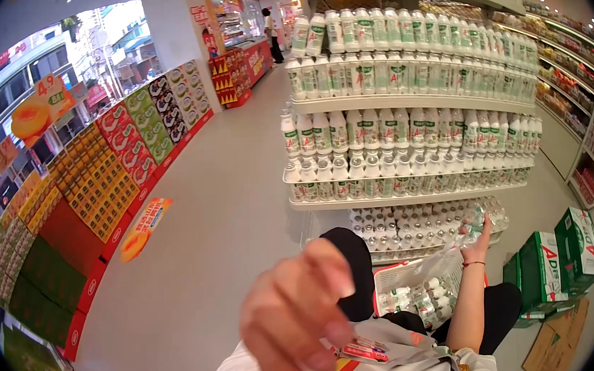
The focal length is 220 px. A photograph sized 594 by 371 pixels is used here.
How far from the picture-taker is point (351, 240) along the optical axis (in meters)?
0.578

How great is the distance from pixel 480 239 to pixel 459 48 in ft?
1.597

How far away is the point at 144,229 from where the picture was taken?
1.507 meters

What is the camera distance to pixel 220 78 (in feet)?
8.579

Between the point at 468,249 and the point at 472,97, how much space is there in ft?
1.403

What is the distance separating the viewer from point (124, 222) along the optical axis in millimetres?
1503

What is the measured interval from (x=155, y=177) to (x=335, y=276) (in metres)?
2.362

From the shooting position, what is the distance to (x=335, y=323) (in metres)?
0.085

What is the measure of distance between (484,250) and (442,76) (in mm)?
442

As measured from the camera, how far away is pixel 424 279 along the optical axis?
0.799 metres

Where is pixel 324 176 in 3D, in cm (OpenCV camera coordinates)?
(8.5, -2.9, 68.8)

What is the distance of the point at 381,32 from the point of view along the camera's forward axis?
41.4cm

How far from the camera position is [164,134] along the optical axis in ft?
6.628

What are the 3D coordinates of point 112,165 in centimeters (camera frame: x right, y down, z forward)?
(-158.3, -15.9, 140.8)

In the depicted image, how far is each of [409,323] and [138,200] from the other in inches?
86.90

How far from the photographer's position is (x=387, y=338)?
11.62 inches

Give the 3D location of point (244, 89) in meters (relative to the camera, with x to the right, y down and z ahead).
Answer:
(-0.780, -1.430, 3.024)

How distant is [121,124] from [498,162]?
8.285 ft
